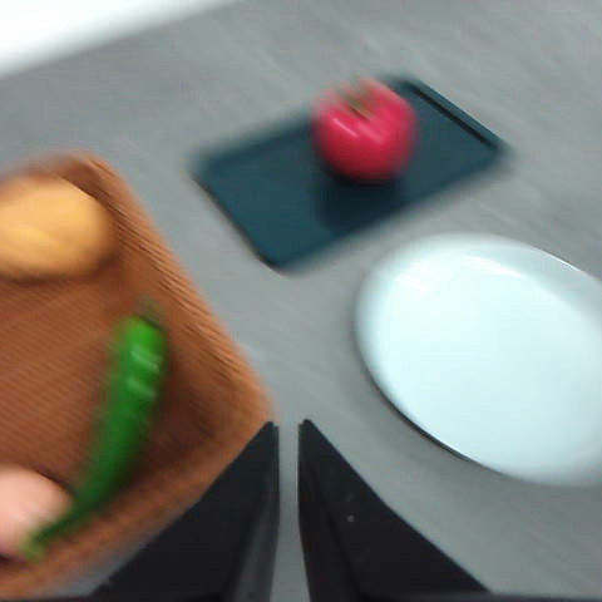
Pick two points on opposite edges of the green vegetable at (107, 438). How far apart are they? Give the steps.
Physical span: about 14.2 cm
Opposite edges: (63, 536), (160, 322)
Apparent span = sqrt((160 - 63)^2 + (536 - 322)^2) = 235 px
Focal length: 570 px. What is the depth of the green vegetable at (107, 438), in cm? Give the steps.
Depth = focal length * physical span / apparent span = 570 * 14.2 / 235 = 34.4 cm
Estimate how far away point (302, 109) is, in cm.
59.1
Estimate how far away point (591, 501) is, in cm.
33.6
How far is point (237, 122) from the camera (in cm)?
58.1
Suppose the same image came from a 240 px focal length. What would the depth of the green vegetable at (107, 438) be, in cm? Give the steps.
Depth = focal length * physical span / apparent span = 240 * 14.2 / 235 = 14.5 cm
